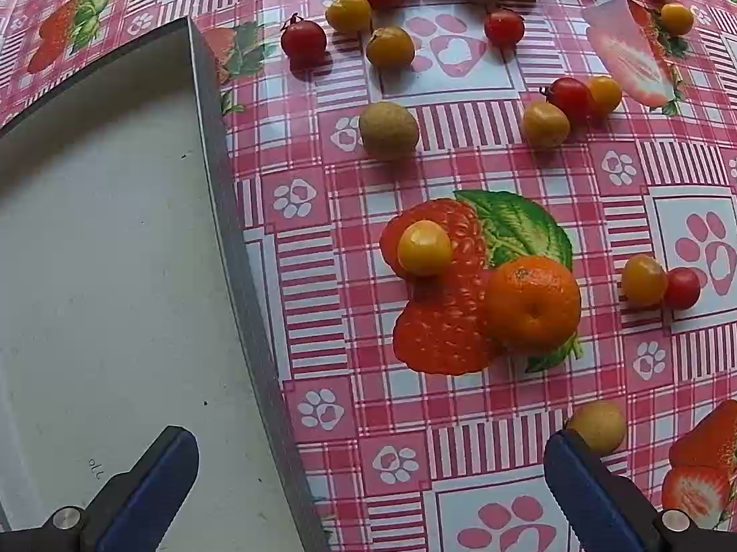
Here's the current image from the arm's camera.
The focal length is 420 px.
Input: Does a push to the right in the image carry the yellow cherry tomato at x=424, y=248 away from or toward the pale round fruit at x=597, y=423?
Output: toward
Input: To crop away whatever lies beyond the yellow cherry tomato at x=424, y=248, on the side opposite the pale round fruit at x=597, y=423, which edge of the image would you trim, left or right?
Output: left
